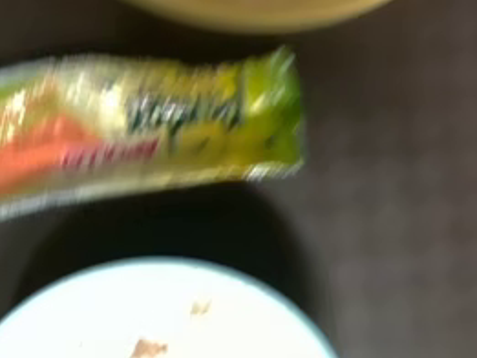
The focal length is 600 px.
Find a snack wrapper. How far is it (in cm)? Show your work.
Location: (8, 143)
Endpoints: (78, 56), (102, 195)
Size in pixels = sqrt((102 - 78)^2 + (195 - 56)^2) = 141 px
Real size: about 4.6 cm
Distance = focal length * real size / size in pixels = 600 * 4.6 / 141 = 19.6 cm
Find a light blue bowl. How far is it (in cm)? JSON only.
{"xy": [70, 326], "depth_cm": 19.9}
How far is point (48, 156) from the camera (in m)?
0.20
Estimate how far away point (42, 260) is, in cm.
20.5
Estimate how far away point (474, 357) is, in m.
0.23
